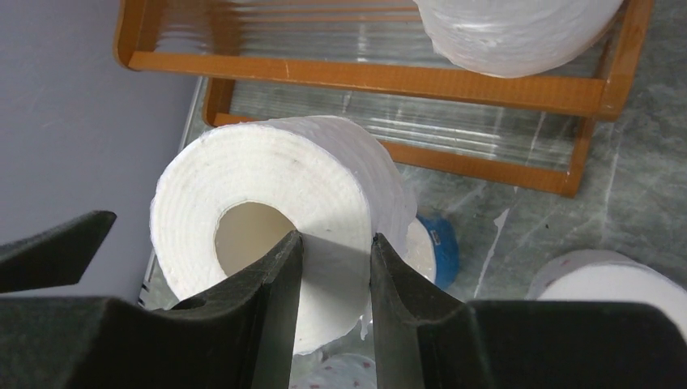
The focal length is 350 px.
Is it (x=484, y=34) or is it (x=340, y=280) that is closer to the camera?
(x=340, y=280)

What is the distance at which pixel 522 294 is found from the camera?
1.154 ft

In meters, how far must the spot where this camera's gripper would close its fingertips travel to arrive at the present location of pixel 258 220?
0.034

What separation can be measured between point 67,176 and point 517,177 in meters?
0.605

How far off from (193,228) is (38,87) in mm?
479

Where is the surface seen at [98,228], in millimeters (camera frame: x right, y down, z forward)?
(-170, 24, 236)

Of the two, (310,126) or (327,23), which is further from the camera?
(327,23)

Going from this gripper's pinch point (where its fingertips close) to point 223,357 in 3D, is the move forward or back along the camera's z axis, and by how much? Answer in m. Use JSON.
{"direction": "back", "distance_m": 0.096}

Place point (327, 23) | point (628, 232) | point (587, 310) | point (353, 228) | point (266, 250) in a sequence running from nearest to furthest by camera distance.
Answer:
1. point (587, 310)
2. point (353, 228)
3. point (266, 250)
4. point (628, 232)
5. point (327, 23)

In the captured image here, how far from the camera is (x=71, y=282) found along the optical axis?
25.0 centimetres

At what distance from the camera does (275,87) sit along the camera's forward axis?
0.512 meters

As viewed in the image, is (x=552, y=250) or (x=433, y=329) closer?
(x=433, y=329)

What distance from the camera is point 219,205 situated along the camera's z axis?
0.477 feet

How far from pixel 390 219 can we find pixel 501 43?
0.340 feet

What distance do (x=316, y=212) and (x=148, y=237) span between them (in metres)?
0.643

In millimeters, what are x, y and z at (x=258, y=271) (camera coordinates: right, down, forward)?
(-25, 22, 96)

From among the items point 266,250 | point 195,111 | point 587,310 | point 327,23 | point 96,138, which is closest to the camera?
point 587,310

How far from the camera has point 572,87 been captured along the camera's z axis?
204mm

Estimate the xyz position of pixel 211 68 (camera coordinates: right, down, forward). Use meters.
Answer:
(-0.139, -0.124, 0.350)

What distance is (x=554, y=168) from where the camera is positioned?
1.119 ft

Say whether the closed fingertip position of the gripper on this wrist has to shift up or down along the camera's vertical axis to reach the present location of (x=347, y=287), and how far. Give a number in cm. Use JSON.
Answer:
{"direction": "down", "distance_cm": 1.9}

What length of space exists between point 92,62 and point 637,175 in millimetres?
669

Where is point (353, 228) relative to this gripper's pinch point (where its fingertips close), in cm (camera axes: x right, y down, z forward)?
(0.7, -0.5, -1.4)

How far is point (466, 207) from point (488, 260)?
60 mm

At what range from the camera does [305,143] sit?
0.431 ft

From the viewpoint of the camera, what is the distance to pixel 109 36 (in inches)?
19.65

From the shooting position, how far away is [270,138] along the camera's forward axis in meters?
0.134
